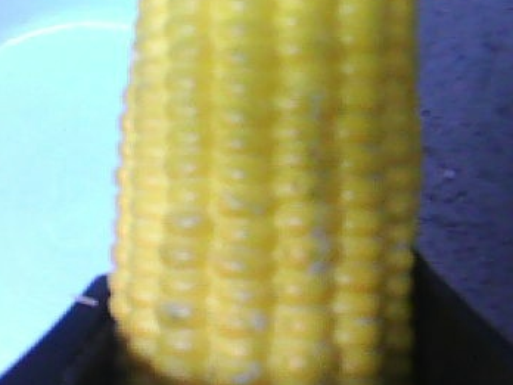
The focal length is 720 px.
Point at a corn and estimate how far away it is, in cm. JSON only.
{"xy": [270, 171], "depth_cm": 8.8}
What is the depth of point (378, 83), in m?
0.094
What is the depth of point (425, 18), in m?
0.273
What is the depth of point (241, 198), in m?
0.087
